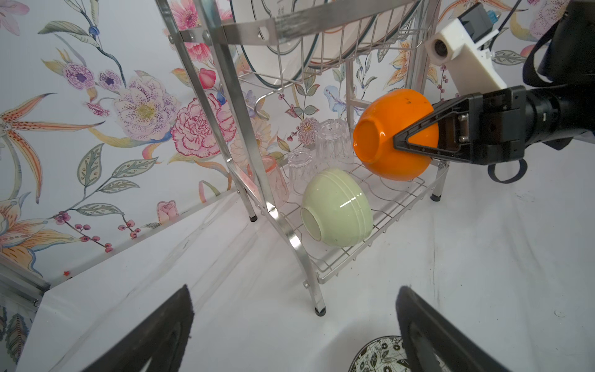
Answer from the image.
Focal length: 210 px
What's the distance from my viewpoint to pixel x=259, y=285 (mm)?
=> It's roughly 352 mm from the lens.
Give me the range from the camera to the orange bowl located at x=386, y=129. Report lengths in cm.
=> 25.1 cm or so.
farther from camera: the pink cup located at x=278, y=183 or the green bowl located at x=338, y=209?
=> The pink cup is more distant.
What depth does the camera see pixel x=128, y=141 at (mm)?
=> I'd estimate 435 mm.
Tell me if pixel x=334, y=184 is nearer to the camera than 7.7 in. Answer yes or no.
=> No
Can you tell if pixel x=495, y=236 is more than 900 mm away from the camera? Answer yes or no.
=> No
